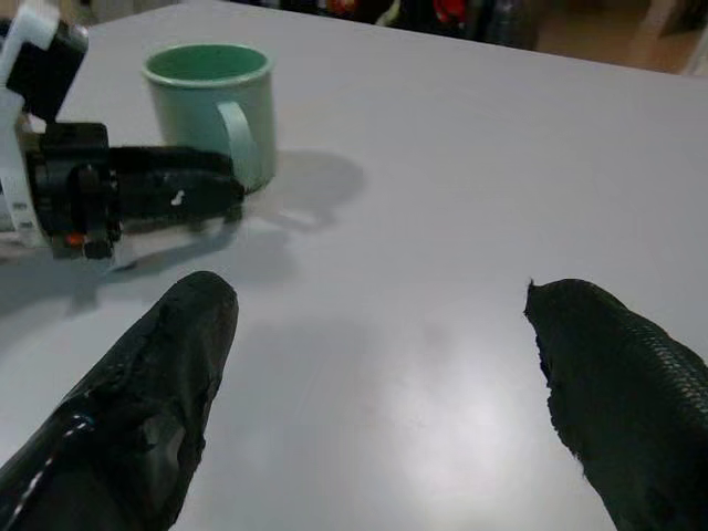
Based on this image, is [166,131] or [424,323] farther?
[166,131]

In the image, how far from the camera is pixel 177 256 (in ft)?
0.87

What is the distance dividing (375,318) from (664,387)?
0.18 m

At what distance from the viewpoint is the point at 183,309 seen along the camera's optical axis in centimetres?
7.8

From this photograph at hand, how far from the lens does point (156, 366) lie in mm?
68

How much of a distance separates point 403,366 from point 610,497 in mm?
143

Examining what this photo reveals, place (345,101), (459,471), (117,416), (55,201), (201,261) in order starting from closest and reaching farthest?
(117,416)
(459,471)
(55,201)
(201,261)
(345,101)

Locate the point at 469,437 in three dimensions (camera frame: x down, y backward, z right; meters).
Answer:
(0.073, -0.190, 0.049)

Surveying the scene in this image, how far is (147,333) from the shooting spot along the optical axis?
0.230 ft

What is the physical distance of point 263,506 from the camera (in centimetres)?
16.7

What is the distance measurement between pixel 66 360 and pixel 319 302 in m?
0.12

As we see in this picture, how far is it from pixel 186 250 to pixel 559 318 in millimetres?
230

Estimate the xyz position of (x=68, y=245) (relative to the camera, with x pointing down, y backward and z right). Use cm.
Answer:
(-1.1, -25.1, -16.0)

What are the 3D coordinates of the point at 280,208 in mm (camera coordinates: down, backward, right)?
(-38, -306, -50)

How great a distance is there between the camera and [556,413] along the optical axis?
87mm

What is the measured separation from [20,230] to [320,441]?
0.18 metres

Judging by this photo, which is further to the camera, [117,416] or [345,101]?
[345,101]

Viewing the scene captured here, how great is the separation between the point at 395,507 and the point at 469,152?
0.29 meters

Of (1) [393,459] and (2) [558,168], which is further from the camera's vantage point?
(2) [558,168]

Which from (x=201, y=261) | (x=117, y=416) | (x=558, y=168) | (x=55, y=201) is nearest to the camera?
(x=117, y=416)

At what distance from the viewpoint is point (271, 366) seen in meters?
0.21

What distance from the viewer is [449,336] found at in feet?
0.75

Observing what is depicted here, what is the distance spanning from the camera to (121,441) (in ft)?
0.20
